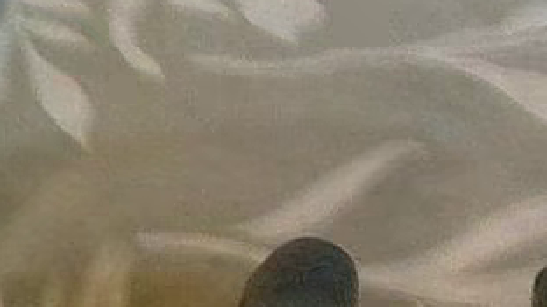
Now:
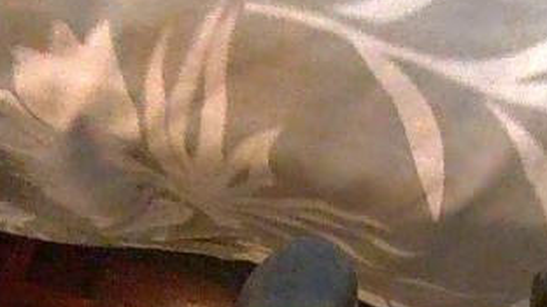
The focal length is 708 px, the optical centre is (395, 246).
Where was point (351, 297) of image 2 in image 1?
on the gripper
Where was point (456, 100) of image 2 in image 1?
out of view
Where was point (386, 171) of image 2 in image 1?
out of view
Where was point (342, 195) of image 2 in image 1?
out of view
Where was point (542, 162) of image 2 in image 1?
out of view
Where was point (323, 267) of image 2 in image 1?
on the gripper
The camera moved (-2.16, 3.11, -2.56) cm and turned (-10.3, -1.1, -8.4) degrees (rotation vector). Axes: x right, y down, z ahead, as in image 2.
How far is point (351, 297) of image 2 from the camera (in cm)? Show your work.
In image 1: it moves with the camera, so can't triangulate
Depth ≈ 9.5 cm
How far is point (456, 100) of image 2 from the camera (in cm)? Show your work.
In image 1: out of view, so can't triangulate
Depth ≈ 24.8 cm
